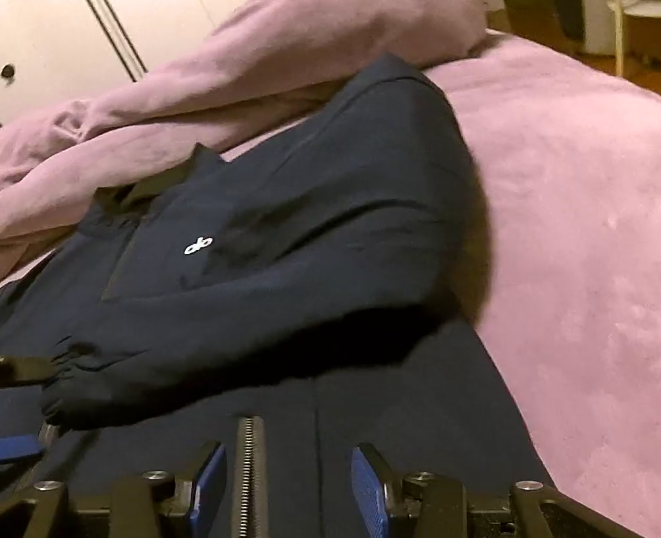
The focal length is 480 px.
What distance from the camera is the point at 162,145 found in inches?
26.65

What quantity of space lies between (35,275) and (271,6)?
0.473 meters

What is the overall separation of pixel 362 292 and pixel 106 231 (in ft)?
1.453

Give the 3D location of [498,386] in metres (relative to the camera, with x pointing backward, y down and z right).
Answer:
(-0.192, 0.046, 0.071)

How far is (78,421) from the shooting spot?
10.53 inches

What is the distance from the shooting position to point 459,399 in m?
0.193

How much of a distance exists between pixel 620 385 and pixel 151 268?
0.386 meters

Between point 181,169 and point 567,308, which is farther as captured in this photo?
point 181,169

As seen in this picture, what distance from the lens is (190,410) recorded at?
0.818ft

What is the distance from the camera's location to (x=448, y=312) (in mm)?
239

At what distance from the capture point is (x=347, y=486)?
0.178 meters

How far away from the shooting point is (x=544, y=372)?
19.7 centimetres

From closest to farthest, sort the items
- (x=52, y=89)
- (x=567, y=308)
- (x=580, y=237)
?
(x=567, y=308), (x=580, y=237), (x=52, y=89)

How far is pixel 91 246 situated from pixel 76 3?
1894 millimetres

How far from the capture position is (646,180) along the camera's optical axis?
27.7 cm

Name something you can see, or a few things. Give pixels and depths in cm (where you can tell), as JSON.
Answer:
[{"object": "rumpled lilac duvet", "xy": [161, 103], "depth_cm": 66.9}, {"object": "pink fleece blanket", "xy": [642, 285], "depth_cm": 20.8}, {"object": "zipper", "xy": [252, 498]}, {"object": "small white logo", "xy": [197, 246]}, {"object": "navy zip-up jacket", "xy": [280, 234]}]

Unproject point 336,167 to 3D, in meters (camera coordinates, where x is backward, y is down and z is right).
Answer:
(-0.251, -0.052, 0.003)

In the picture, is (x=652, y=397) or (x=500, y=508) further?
(x=652, y=397)
